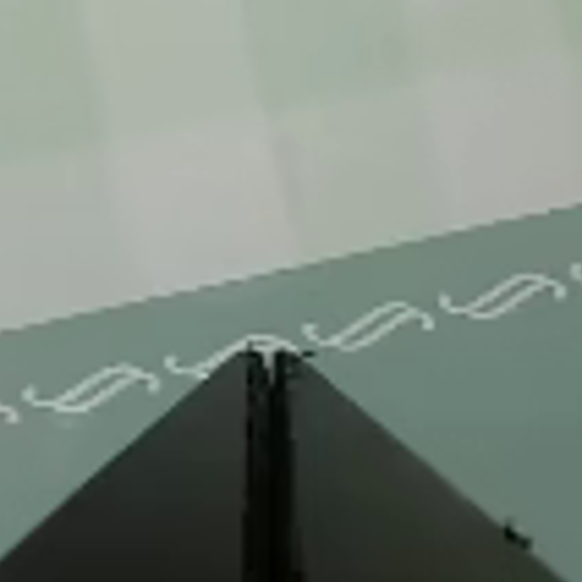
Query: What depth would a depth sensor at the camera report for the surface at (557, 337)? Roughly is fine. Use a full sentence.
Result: The distance from the camera to the surface at (557, 337) is 13 inches.
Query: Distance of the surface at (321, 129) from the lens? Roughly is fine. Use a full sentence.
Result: In this image, the depth of the surface at (321, 129) is roughly 13 inches.
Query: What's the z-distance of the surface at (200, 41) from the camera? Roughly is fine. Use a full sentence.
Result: The camera is separated from the surface at (200, 41) by 12 inches.
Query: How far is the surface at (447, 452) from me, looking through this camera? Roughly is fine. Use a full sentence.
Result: Measured from the camera, the surface at (447, 452) is 13 inches away.
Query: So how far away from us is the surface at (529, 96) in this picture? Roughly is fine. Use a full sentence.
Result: Looking through the camera, the surface at (529, 96) is about 13 inches away.
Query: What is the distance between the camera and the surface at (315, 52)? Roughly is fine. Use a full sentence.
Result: In camera coordinates, the surface at (315, 52) has a depth of 12 inches.
